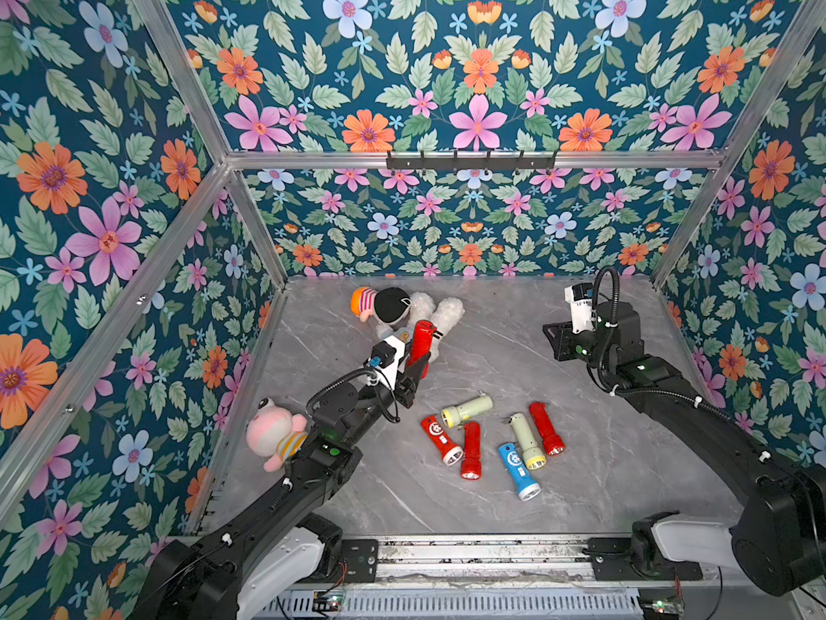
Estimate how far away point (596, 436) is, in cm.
91.2
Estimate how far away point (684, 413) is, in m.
0.53
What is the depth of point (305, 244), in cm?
116.3
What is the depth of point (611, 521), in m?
0.80
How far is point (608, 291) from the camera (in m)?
1.20
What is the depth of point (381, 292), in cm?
108.9
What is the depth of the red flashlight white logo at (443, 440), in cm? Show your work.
Edges: (428, 417), (458, 464)
True size ≈ 12.1 cm
Size in pixels = sqrt((458 - 428)^2 + (464 - 417)^2) = 56 px
Focal length ≈ 400 px
Depth = focal length * true size / size in pixels = 400 * 12.1 / 56 = 86.4 cm
